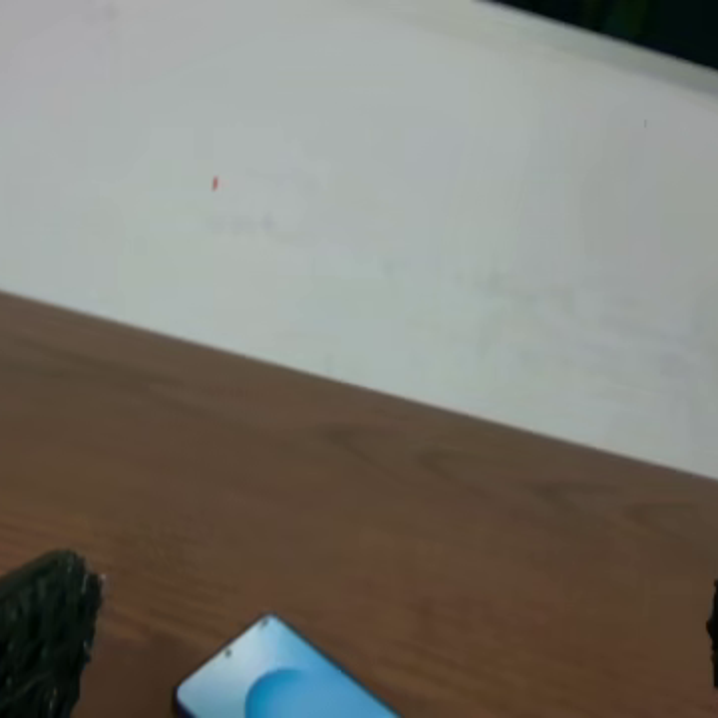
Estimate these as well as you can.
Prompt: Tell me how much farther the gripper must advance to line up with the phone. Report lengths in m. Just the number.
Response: 0.163

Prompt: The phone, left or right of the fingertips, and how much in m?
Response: left 0.075

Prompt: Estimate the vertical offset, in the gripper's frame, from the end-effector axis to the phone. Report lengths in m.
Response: down 0.233

